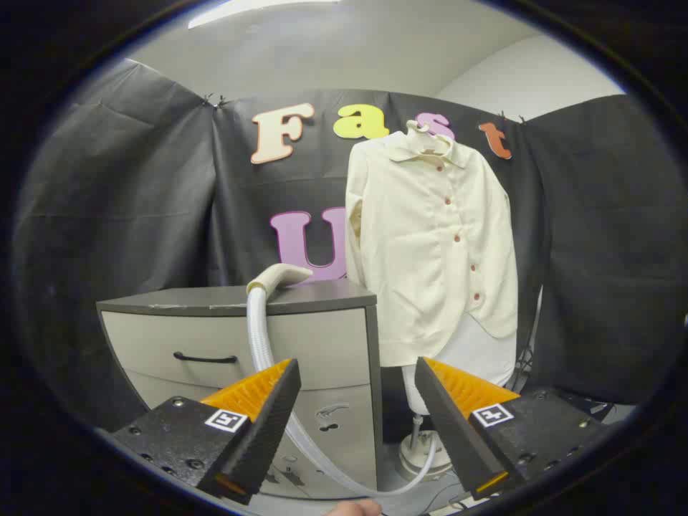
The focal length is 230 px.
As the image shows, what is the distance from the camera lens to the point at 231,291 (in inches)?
18.02

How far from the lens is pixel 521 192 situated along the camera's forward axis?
2.801 feet

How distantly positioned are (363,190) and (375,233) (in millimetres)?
112

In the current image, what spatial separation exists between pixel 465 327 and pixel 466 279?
0.407ft

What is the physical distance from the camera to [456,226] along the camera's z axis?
1.553 feet

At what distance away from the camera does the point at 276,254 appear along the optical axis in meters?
0.82

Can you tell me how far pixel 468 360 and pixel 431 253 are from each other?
0.30 metres

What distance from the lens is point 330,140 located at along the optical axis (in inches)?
31.39

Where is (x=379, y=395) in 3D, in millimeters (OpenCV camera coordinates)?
(53, 253, 314)

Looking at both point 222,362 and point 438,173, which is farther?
point 438,173

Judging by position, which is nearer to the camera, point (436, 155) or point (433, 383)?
point (433, 383)

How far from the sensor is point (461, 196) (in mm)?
491

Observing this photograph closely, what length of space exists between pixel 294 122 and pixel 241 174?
31.5cm

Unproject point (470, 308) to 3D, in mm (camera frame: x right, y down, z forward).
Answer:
(277, 126, 451)

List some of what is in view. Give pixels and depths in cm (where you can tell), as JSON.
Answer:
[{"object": "black handle", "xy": [205, 357], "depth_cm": 27.3}, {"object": "grey drawer cabinet", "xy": [240, 337], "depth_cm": 28.1}, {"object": "cream button-up shirt", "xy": [436, 236], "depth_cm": 46.6}, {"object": "white mannequin stand", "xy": [423, 447]}]

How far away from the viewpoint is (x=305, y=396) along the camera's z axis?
301 mm

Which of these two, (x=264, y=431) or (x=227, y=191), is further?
(x=227, y=191)

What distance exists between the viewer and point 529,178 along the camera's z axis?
0.84 meters
